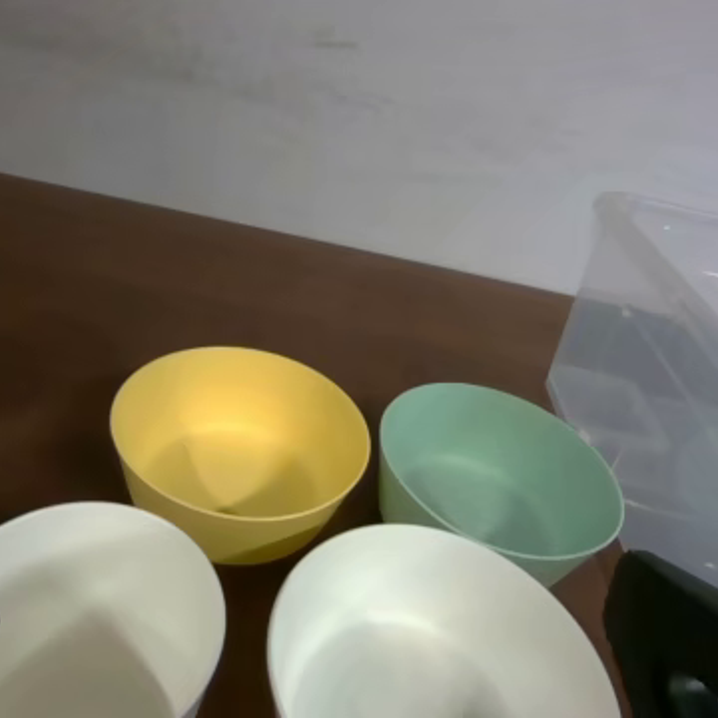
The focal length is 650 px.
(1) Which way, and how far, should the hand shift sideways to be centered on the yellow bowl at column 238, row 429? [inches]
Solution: 1.5 inches to the left
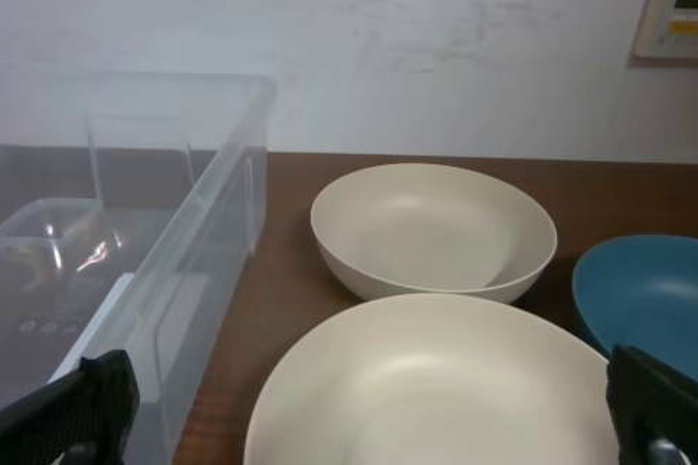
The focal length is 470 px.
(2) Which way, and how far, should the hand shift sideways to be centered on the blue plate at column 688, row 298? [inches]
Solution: 10.4 inches to the right
